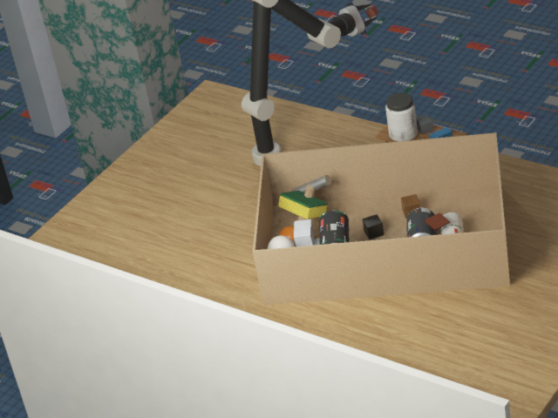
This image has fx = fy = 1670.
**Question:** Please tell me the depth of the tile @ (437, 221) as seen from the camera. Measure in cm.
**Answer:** 413

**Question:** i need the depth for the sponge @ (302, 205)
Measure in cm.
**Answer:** 420

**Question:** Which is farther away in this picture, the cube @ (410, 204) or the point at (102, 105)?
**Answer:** point at (102, 105)

